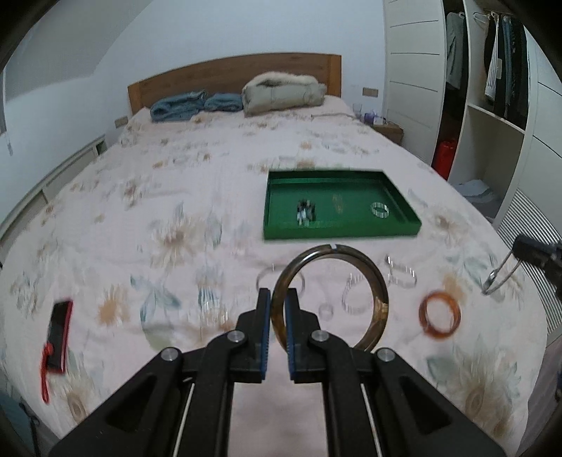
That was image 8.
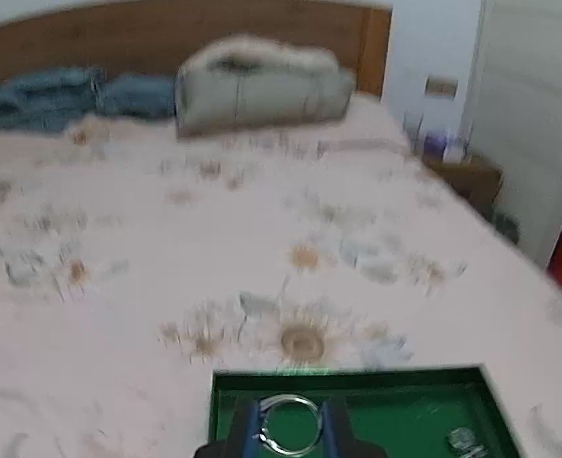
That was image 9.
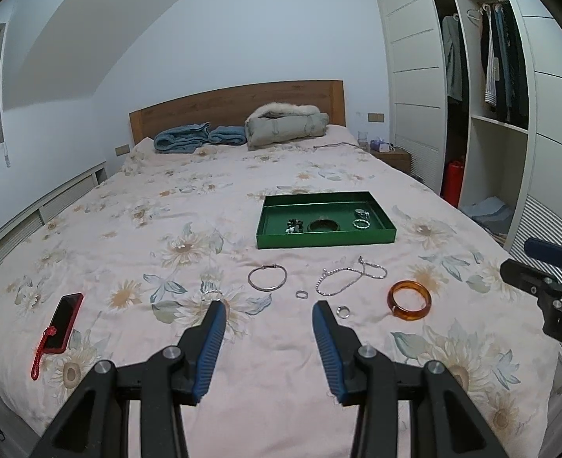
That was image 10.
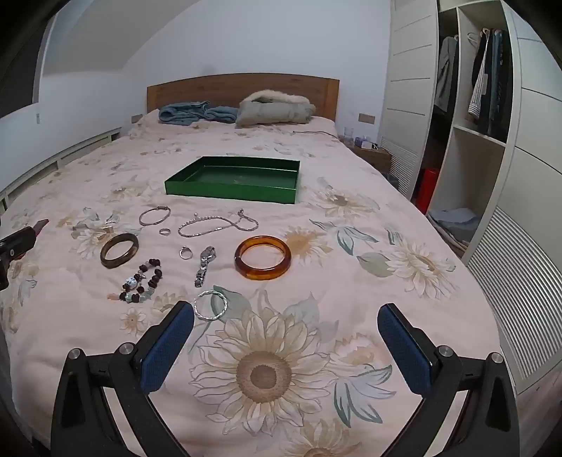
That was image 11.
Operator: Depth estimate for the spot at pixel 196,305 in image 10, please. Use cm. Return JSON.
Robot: {"answer_cm": 36}
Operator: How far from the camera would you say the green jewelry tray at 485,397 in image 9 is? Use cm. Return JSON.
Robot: {"answer_cm": 39}
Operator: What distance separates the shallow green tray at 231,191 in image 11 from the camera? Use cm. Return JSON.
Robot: {"answer_cm": 42}
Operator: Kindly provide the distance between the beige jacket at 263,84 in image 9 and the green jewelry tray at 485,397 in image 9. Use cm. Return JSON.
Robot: {"answer_cm": 104}
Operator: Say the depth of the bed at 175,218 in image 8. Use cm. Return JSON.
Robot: {"answer_cm": 43}
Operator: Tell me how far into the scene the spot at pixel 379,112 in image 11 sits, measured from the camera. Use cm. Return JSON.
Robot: {"answer_cm": 170}
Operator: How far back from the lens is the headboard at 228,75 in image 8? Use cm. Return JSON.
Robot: {"answer_cm": 135}
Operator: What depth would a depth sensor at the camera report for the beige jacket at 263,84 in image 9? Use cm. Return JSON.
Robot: {"answer_cm": 118}
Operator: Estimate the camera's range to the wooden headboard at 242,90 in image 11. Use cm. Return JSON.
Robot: {"answer_cm": 156}
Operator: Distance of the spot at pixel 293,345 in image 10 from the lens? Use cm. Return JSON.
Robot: {"answer_cm": 30}
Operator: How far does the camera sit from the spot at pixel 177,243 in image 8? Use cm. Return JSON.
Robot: {"answer_cm": 37}
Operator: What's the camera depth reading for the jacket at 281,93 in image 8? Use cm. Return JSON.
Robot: {"answer_cm": 113}
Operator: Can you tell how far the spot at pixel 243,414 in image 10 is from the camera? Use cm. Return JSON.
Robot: {"answer_cm": 21}
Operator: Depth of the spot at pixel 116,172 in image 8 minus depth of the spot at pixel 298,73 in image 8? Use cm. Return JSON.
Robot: {"answer_cm": -65}
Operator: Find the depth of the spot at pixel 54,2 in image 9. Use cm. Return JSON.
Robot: {"answer_cm": 131}
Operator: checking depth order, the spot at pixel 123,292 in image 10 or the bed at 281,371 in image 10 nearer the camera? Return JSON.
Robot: {"answer": "bed at 281,371 in image 10"}
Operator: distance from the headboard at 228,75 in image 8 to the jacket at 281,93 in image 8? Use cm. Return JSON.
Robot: {"answer_cm": 62}
